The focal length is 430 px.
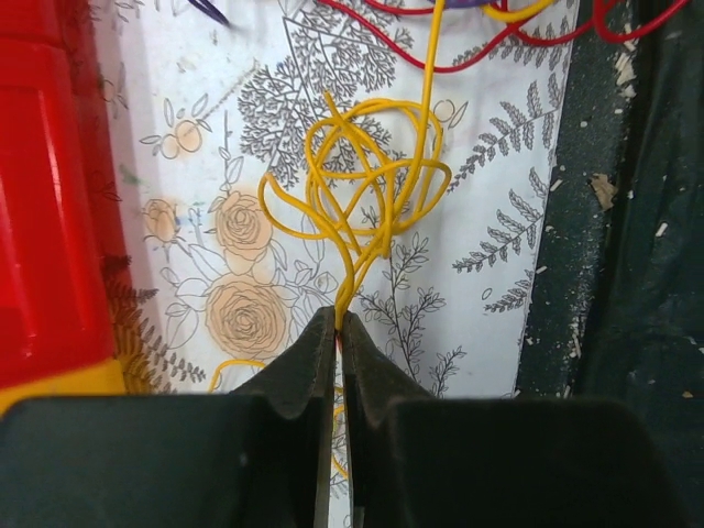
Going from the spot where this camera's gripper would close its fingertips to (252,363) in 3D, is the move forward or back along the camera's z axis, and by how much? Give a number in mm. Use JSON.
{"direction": "forward", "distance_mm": 44}

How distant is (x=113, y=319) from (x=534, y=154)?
0.197 meters

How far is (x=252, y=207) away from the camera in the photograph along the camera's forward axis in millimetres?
176

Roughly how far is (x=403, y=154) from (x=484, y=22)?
4.9 cm

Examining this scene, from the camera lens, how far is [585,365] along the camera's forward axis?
166 millimetres

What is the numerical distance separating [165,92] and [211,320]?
98 millimetres

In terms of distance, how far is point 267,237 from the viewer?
17.7 centimetres

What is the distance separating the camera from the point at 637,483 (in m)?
0.030

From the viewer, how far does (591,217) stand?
0.157 m

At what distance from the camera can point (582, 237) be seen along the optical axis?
0.523 feet

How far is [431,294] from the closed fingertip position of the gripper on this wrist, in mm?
40

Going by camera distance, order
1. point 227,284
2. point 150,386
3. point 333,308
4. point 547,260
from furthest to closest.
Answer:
1. point 150,386
2. point 227,284
3. point 547,260
4. point 333,308

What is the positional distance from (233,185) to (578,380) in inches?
6.23

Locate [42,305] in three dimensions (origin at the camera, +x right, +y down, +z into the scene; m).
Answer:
(-0.113, 0.014, 0.160)

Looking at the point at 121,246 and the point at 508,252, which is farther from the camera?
the point at 121,246

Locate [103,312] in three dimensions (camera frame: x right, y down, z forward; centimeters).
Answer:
(-9.7, 1.8, 17.4)

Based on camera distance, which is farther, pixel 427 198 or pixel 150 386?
pixel 150 386

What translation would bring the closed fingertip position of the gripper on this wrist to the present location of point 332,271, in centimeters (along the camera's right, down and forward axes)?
(-0.3, -1.7, 2.5)

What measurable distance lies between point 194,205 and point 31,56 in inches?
2.88

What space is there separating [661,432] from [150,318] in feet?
0.716

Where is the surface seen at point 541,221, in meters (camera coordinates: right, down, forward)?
(0.070, -0.016, 0.151)

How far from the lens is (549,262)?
164 millimetres

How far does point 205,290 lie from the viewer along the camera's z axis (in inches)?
7.51

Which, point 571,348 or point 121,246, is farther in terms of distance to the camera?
point 121,246

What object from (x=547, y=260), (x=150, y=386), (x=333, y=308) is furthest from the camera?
(x=150, y=386)

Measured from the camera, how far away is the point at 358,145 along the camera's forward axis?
15.9 centimetres

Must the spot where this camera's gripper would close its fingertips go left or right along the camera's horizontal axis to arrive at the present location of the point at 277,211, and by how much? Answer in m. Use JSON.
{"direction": "left", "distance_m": 0.025}
